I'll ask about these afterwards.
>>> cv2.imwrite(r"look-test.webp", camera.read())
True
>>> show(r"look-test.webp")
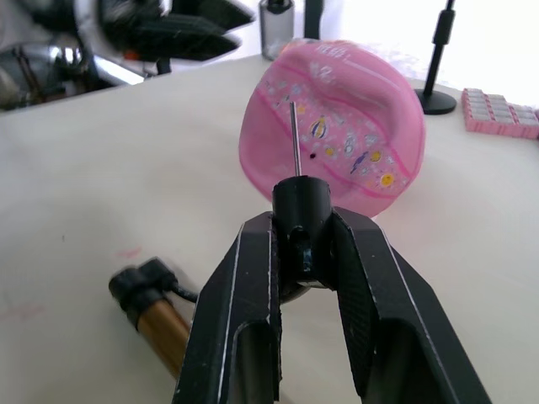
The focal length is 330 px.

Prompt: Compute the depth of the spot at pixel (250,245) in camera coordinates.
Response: 76mm

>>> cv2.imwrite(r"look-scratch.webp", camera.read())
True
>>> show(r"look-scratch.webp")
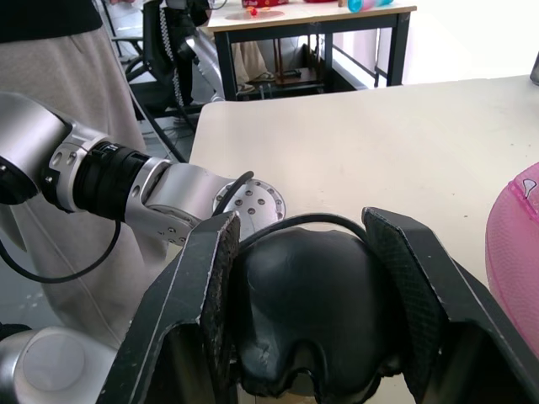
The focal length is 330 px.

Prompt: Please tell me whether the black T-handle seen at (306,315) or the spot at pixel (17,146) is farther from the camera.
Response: The spot at pixel (17,146)

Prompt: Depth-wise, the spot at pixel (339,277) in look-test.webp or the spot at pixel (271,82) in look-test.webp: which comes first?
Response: The spot at pixel (339,277) in look-test.webp

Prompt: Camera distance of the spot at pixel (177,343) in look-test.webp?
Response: 202mm

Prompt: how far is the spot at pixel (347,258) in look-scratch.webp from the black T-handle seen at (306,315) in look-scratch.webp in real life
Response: 18mm

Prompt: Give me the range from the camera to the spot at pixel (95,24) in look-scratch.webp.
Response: 600mm

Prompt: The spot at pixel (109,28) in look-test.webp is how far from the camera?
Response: 229mm

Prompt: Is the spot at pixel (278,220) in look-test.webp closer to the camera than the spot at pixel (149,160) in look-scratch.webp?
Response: Yep

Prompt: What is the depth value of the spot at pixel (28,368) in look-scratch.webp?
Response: 312mm

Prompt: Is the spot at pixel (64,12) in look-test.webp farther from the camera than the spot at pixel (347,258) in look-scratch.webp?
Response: Yep

